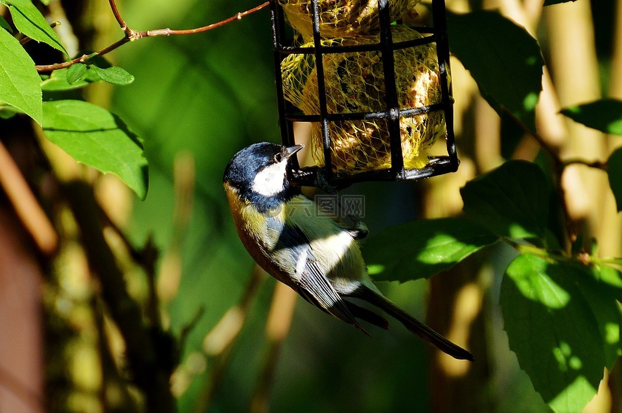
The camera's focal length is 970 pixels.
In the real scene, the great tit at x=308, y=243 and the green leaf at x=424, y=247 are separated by 10.5 centimeters, point to point.
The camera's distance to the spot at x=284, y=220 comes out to 45.8 centimeters.
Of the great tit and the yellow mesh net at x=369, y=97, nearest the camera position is the yellow mesh net.
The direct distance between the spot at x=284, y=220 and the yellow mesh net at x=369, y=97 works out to 10.0 centimeters.
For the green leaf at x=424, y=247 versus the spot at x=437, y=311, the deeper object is the spot at x=437, y=311.
